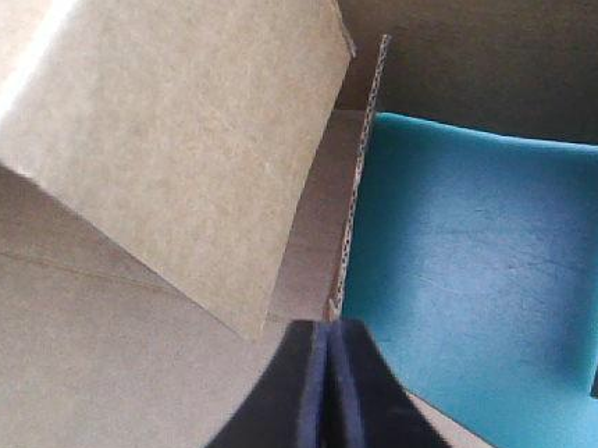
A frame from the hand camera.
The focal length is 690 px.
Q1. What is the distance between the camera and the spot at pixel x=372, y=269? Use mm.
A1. 294 mm

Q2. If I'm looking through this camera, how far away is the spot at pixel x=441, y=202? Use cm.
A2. 29.3 cm

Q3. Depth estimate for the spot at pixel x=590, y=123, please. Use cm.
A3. 25.9 cm

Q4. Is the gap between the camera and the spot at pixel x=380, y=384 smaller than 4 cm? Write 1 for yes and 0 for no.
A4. 0

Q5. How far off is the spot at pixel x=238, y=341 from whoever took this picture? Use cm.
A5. 30.2 cm

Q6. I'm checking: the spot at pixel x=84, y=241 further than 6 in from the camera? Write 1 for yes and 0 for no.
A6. 1

